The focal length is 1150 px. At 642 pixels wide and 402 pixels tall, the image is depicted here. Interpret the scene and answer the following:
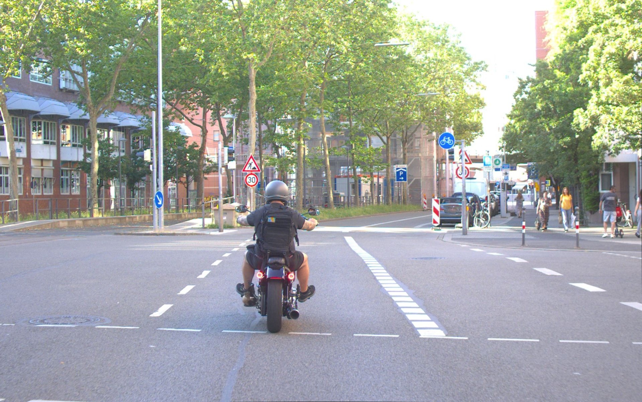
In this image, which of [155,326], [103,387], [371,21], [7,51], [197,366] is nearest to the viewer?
[103,387]

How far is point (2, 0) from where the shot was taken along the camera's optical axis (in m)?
52.1

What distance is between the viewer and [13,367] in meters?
9.87

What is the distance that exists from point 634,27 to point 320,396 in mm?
33414

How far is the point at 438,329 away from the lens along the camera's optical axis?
1245 centimetres

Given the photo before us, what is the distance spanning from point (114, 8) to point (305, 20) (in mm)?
9725

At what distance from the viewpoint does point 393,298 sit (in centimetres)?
1570

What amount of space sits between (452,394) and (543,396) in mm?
678

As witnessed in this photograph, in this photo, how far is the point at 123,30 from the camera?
61.8 m

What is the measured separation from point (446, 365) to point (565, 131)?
31957 mm

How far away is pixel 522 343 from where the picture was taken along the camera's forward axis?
1137 cm

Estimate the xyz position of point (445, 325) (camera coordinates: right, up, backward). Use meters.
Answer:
(1.41, -1.42, -12.80)

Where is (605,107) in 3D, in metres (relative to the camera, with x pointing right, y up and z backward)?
(8.89, 2.77, -35.60)

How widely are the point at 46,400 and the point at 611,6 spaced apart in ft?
112

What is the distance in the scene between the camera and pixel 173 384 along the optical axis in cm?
903

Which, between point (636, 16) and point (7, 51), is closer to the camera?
point (636, 16)

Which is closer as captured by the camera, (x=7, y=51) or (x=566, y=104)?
(x=566, y=104)

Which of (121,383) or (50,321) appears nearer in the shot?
(121,383)

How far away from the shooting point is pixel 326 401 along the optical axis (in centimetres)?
823

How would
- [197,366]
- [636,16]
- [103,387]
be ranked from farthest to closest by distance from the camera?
1. [636,16]
2. [197,366]
3. [103,387]

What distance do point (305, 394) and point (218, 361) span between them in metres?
1.72

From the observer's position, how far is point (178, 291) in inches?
661

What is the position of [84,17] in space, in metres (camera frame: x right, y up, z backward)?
(-10.53, 7.99, -51.46)
